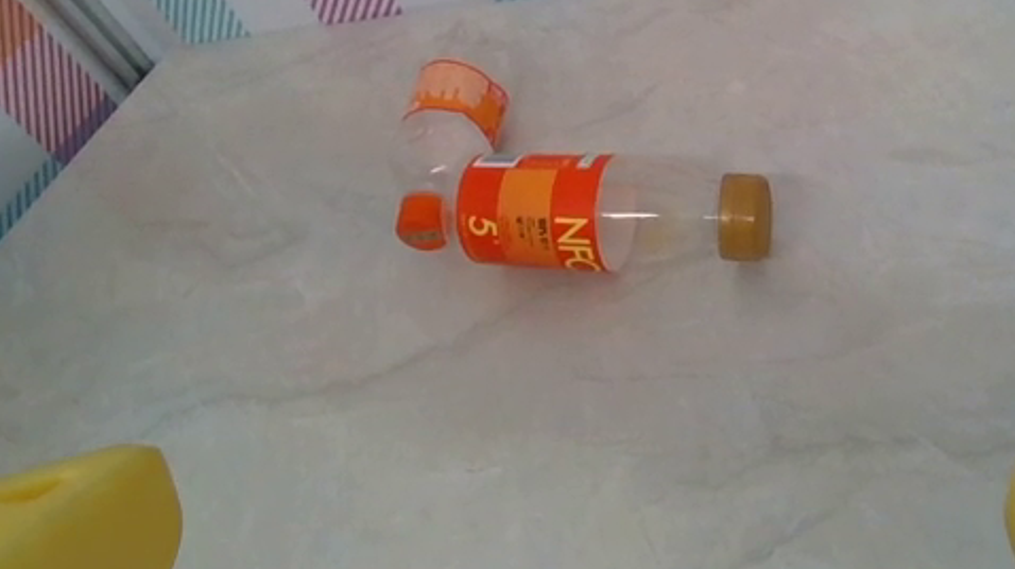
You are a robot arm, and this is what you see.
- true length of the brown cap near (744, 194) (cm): 4.0
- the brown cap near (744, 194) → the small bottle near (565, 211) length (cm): 8.3
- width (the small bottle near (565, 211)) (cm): 5.4
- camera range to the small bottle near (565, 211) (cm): 39.1
